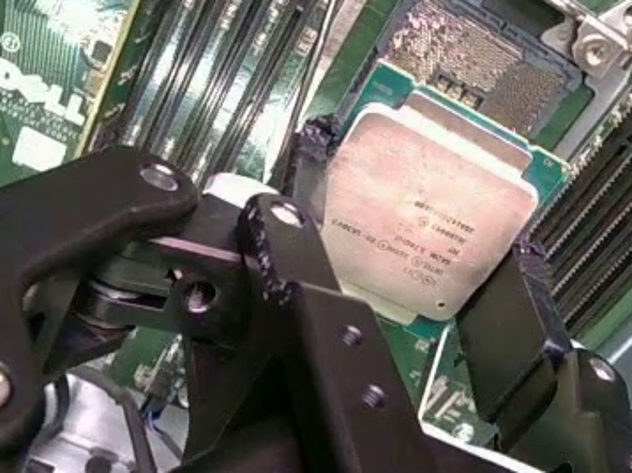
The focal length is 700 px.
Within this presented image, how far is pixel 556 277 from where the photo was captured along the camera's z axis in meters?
0.214

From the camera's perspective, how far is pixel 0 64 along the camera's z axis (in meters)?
0.197

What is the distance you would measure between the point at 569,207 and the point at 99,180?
0.475ft

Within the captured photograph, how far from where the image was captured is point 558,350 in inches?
4.85

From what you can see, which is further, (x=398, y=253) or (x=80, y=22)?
(x=80, y=22)

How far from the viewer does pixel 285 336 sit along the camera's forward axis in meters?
0.088

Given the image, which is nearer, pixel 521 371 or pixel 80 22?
pixel 521 371

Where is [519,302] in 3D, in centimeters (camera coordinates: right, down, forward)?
(4.1, 1.3, 13.7)

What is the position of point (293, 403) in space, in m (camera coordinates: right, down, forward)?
(-0.002, 0.019, 0.080)

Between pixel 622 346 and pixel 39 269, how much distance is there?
0.195 meters

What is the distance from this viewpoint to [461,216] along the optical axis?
14.2cm

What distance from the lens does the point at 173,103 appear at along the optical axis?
19.4 centimetres

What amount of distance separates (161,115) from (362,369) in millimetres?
134

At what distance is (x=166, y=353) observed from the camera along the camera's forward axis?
245mm

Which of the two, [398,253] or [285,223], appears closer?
[285,223]

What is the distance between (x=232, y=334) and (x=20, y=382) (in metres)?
0.047

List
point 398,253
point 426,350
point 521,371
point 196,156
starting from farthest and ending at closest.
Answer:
point 426,350
point 196,156
point 398,253
point 521,371

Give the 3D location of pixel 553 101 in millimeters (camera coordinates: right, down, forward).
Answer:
(64, -36, 186)

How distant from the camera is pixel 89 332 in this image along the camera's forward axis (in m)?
0.102

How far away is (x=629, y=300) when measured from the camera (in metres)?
0.216

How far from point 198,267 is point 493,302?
6.8cm

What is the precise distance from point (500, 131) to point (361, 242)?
0.121 feet

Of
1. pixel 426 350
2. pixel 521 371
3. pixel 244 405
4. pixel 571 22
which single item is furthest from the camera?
pixel 426 350
